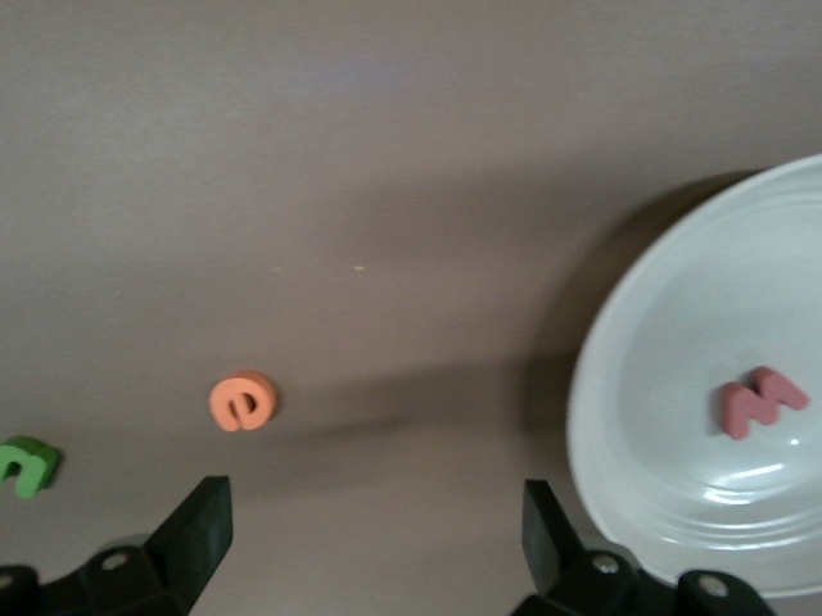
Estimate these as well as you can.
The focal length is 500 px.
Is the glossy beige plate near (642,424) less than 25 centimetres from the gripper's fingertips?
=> Yes
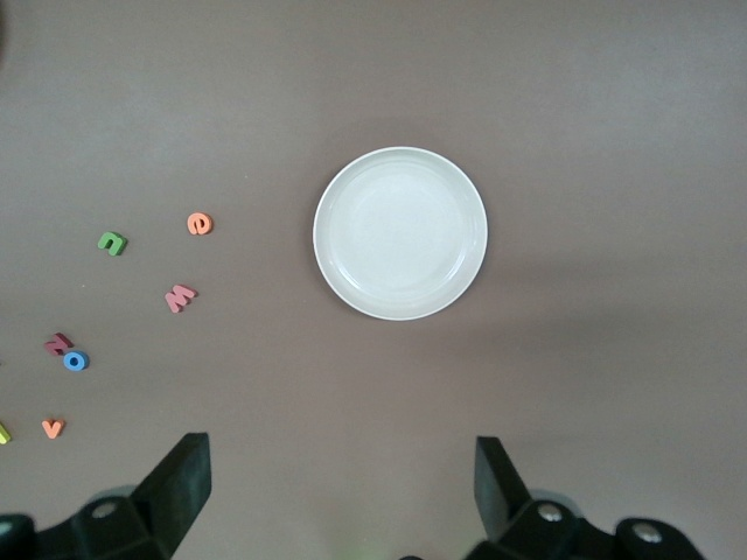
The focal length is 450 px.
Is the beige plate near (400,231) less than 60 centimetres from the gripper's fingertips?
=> Yes
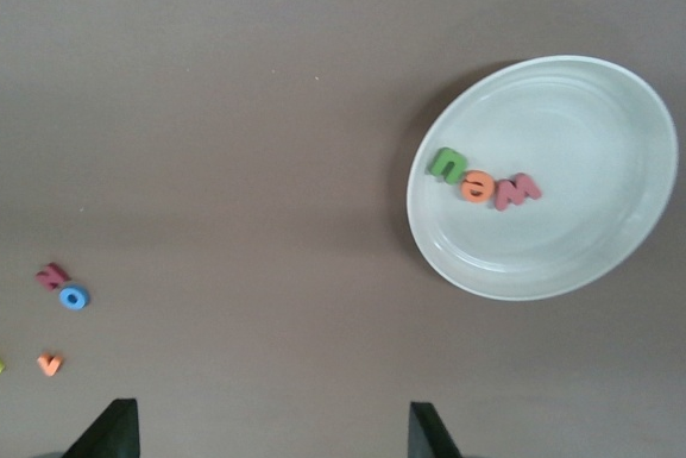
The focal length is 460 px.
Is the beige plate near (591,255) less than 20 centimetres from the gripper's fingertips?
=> No
